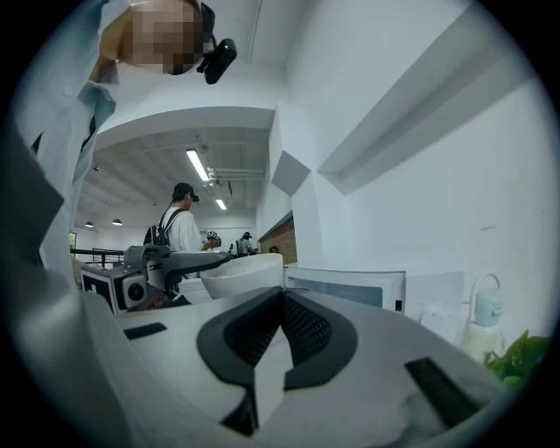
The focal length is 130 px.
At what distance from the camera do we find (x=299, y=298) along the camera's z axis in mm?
87

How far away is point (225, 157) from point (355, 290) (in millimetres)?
3209

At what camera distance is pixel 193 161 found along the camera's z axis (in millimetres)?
2189

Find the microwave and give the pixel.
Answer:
(350,286)

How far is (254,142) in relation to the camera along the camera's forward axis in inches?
87.93

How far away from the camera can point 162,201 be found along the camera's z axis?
12.543 feet

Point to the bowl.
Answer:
(241, 273)

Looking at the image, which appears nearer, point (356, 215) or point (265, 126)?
point (356, 215)

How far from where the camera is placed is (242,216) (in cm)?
476.1

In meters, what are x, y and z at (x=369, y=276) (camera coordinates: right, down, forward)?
(0.171, 0.104, 0.216)

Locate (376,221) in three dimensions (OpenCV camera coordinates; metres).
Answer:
(0.409, -0.001, 0.494)

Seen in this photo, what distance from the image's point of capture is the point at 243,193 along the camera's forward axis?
4224 mm

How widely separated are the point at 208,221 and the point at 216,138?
3.243 meters

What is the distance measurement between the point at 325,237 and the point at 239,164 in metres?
3.028

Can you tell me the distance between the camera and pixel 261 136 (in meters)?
2.141

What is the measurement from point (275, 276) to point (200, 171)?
10.501 ft

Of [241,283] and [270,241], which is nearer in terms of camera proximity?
[241,283]

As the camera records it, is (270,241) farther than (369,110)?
Yes

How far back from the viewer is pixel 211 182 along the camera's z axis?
293.7 cm
